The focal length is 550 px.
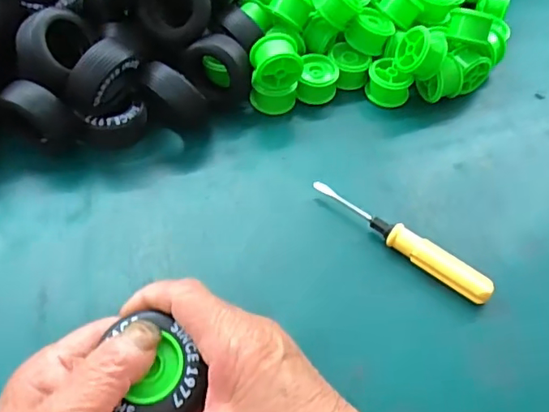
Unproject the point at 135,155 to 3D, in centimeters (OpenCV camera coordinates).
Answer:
(-9.5, -3.5, 38.1)

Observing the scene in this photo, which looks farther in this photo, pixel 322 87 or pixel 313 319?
pixel 322 87

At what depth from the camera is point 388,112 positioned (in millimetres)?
410

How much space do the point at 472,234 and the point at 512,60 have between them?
0.617 ft

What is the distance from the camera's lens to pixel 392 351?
0.311 metres

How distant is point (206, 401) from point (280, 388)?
0.033m

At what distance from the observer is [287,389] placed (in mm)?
219

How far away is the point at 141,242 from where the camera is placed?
1.112 ft

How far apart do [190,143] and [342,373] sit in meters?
0.186

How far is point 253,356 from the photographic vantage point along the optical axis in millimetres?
222

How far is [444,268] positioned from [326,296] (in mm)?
72

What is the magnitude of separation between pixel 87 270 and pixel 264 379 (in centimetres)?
15.2

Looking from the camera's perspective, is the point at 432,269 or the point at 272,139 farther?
the point at 272,139

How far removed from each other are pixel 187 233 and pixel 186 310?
112 mm

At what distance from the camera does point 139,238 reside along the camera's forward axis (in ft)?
1.115

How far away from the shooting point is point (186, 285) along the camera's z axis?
243mm

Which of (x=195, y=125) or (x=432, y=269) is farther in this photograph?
(x=195, y=125)

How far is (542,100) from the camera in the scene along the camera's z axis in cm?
42.6

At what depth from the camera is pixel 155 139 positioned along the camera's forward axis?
390 mm

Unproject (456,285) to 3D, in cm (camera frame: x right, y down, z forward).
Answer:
(10.7, 4.7, 31.9)

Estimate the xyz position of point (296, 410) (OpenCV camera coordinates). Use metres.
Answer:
(0.009, 0.080, 0.216)
